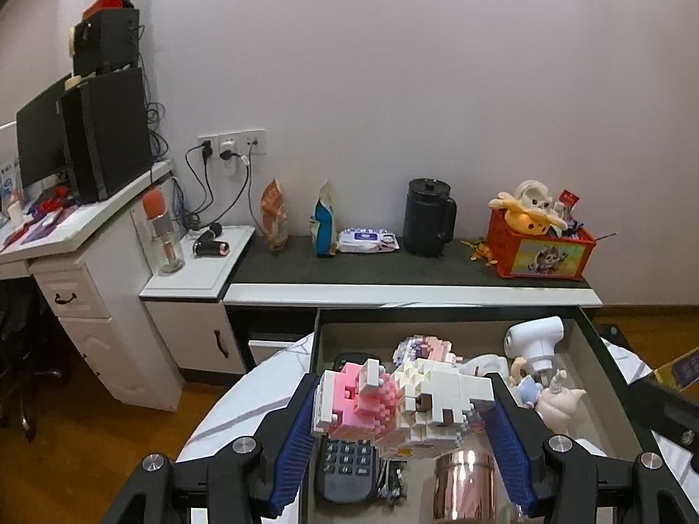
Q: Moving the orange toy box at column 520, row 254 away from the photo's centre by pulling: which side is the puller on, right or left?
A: right
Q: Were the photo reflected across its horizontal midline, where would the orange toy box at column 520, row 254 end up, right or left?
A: right
